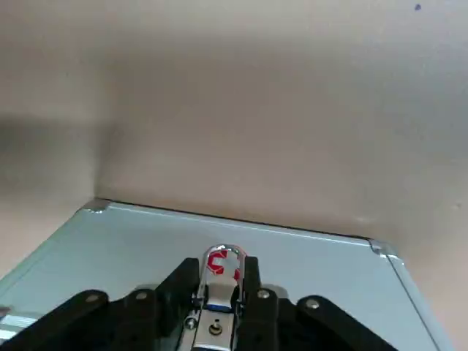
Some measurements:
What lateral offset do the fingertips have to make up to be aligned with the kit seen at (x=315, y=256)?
Should be 0.063 meters right.
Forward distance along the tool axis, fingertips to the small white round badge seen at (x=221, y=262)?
About 0.012 meters along the axis.
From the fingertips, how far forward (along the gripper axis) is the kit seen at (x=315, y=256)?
About 0.038 meters.
